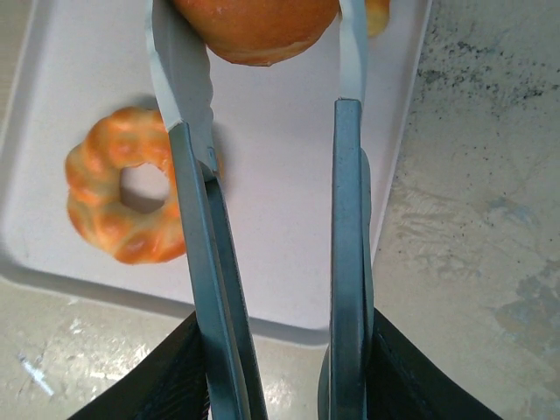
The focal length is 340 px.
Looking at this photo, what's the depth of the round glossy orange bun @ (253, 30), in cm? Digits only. 12.2
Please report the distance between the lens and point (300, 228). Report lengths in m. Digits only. 0.253
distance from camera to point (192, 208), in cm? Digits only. 8.9
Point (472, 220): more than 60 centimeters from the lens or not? no
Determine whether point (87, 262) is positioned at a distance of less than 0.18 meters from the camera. no
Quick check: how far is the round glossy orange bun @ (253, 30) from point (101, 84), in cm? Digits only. 17.3
